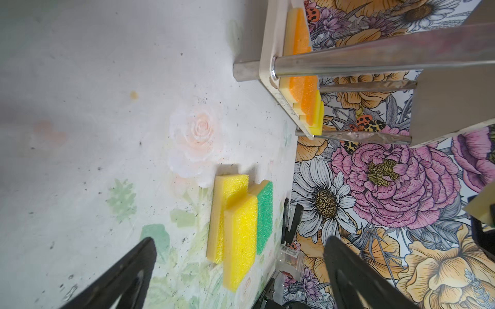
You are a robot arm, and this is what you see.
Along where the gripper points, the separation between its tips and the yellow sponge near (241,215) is 11.5 cm.
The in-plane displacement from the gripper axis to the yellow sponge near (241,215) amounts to 0.1 cm to the left and 9.7 cm down.
